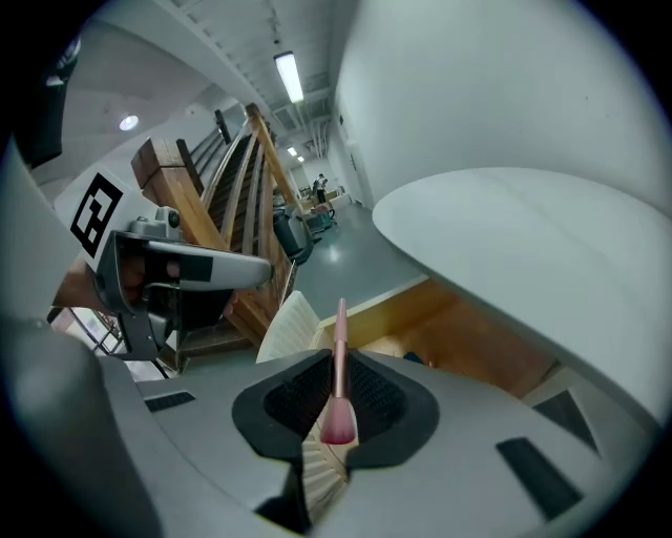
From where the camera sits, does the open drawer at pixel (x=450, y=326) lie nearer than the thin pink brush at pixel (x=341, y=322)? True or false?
False.
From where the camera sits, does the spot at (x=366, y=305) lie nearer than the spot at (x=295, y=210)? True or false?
True.
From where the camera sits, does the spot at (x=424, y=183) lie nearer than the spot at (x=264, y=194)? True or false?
True.
